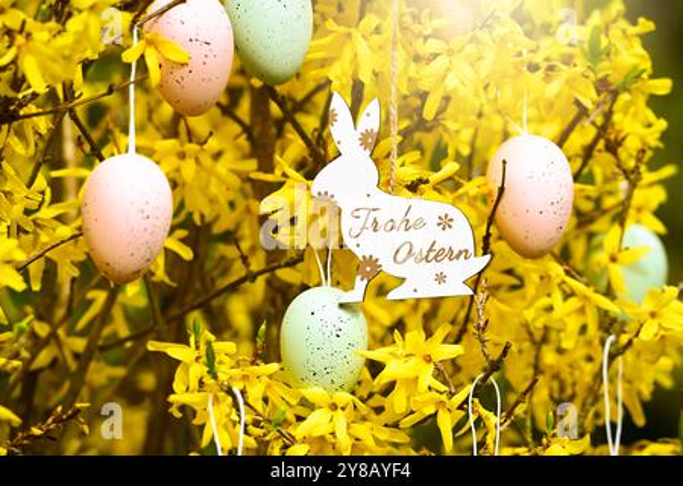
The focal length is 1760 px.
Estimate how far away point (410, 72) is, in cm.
90.7
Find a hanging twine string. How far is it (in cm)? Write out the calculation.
Location: (132, 100)
Edge pixels: (129, 152), (135, 26)
Apparent size = √((135 - 129)² + (152 - 26)²) = 126 px
Physical size ≈ 5.6 cm
Distance = focal length · physical size / apparent size = 1760 · 5.6 / 126 = 78.2 cm
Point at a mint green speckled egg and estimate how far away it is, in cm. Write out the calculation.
Location: (324, 340)
Edge pixels: (319, 287), (328, 391)
Apparent size = √((328 - 319)² + (391 - 287)²) = 104 px
Physical size ≈ 4.8 cm
Distance = focal length · physical size / apparent size = 1760 · 4.8 / 104 = 81.2 cm
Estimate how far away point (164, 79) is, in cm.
79.7
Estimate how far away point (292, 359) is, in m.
0.817
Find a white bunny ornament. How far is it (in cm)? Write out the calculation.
Location: (392, 219)
Edge pixels: (330, 108), (450, 295)
Apparent size = √((450 - 330)² + (295 - 108)²) = 222 px
Physical size ≈ 10.3 cm
Distance = focal length · physical size / apparent size = 1760 · 10.3 / 222 = 81.7 cm
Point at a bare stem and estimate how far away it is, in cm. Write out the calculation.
Location: (484, 251)
Edge pixels: (460, 340), (506, 161)
Apparent size = √((506 - 460)² + (340 - 161)²) = 185 px
Physical size ≈ 8.9 cm
Distance = focal length · physical size / apparent size = 1760 · 8.9 / 185 = 84.7 cm
